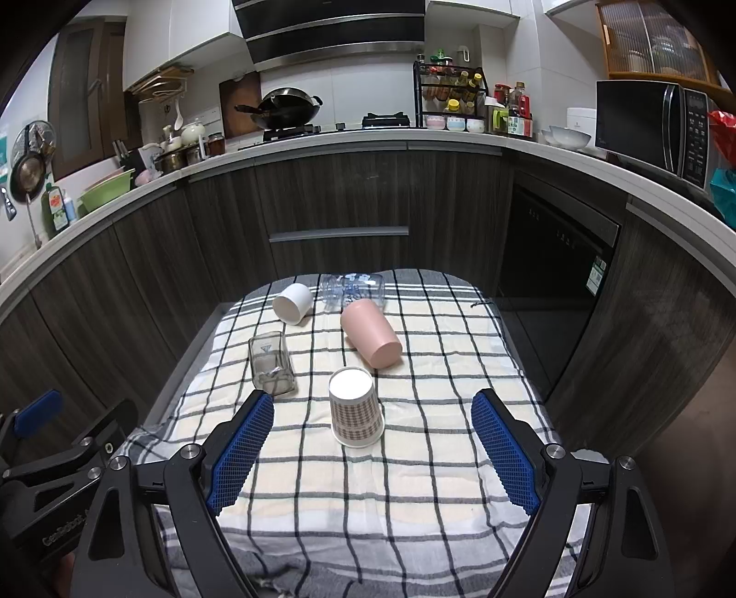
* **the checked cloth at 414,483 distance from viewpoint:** 29.7 cm.
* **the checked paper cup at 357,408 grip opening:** 6.0 cm.
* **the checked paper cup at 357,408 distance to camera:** 30.8 cm.
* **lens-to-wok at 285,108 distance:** 93.5 cm.
